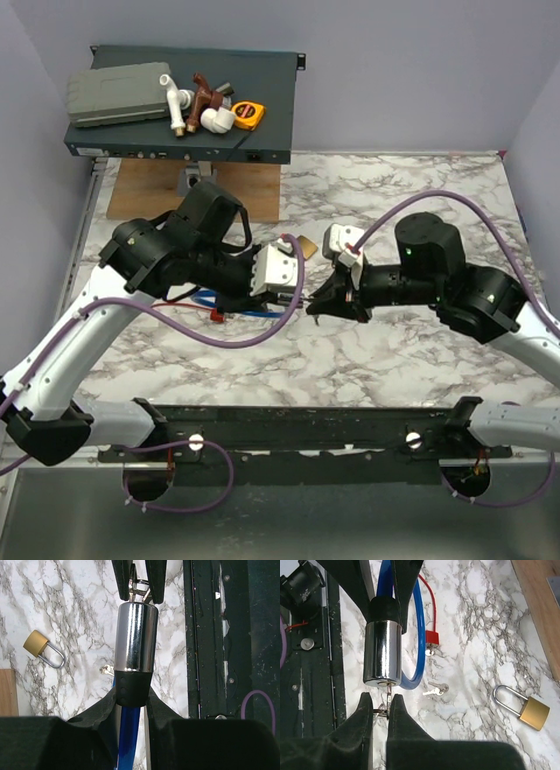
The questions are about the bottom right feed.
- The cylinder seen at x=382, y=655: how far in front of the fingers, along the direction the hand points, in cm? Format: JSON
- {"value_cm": 1.4}
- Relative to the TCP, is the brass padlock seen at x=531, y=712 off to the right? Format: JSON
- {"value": true}
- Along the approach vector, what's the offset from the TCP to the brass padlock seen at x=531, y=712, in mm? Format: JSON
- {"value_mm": 138}
